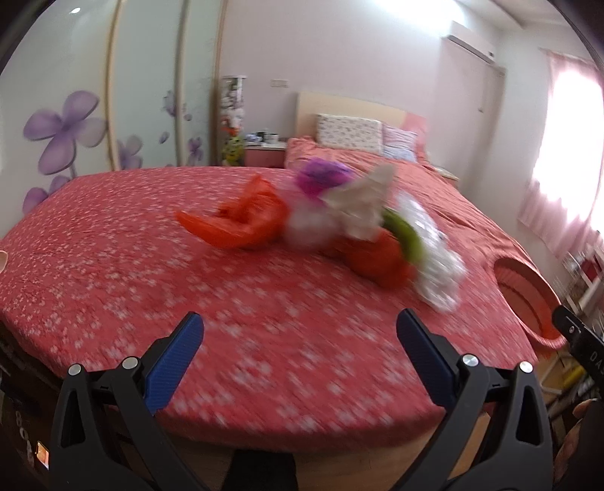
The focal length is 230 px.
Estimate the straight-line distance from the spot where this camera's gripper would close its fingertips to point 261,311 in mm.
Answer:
97

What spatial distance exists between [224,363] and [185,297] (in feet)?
0.29

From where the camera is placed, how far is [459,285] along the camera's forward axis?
28.0cm

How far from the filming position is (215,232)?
228 millimetres

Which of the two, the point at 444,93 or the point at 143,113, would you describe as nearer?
the point at 143,113

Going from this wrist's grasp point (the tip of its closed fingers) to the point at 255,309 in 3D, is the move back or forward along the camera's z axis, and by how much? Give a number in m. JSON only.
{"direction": "forward", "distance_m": 0.087}

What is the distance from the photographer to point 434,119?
2213 millimetres

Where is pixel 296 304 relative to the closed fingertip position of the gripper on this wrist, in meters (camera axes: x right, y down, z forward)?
(-0.004, 0.023, 0.098)

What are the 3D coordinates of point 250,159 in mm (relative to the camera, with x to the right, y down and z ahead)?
(-489, -849, 2123)

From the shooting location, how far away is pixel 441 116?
2.18 meters

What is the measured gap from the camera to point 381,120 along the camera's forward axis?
2.16 meters

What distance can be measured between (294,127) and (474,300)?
2.48 meters

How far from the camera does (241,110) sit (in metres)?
2.04

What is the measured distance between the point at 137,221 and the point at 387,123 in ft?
8.43

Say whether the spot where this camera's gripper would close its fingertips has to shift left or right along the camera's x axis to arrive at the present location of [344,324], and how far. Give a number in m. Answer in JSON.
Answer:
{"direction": "right", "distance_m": 0.041}

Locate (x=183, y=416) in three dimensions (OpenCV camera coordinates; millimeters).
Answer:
(-86, 125, 121)

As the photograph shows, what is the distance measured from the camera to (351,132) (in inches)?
82.21

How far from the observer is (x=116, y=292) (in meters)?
0.20

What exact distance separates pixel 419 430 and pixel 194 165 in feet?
7.41

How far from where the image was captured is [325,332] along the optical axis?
20.3 centimetres

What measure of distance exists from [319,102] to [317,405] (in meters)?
2.52

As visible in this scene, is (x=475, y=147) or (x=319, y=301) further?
(x=475, y=147)

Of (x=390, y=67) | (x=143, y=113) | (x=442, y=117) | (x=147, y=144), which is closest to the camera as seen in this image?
(x=143, y=113)

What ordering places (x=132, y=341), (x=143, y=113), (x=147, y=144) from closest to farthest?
(x=132, y=341), (x=143, y=113), (x=147, y=144)

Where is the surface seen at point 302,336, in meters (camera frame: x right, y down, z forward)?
(0.002, 0.080, 0.198)

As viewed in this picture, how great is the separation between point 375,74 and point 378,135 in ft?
2.50
